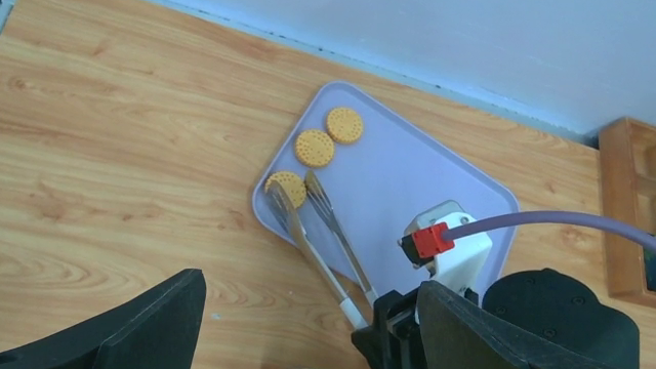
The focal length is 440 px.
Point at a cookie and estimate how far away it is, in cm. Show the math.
Pixel: (314, 142)
Edges: (294, 148), (334, 148)
Span in the image = 334 - 294 = 40 px
Real span ≈ 4.8 cm
Distance = focal length × real span / span in the image = 440 × 4.8 / 40 = 52.8 cm
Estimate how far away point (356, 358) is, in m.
0.479
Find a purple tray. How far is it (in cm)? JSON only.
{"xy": [395, 173], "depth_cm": 55.3}
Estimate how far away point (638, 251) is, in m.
0.573
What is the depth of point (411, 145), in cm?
57.2
